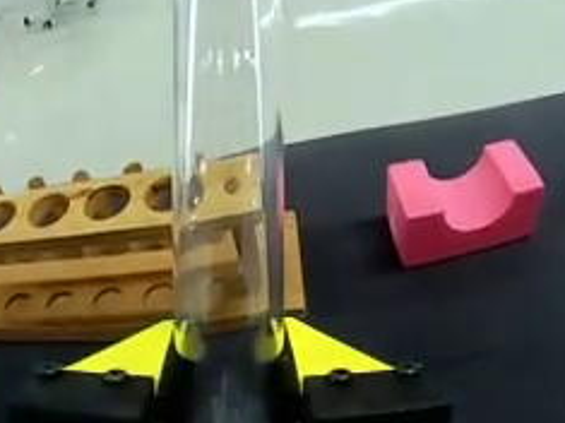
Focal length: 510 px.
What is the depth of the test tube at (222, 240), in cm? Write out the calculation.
True size ≈ 2.0 cm
Edges: (174, 240), (282, 240)
Size in pixels = 282 - 174 = 108 px
Distance = focal length · true size / size in pixels = 510 · 2.0 / 108 = 9.4 cm
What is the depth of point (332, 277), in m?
0.261
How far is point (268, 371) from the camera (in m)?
0.092
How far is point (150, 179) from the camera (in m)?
0.222
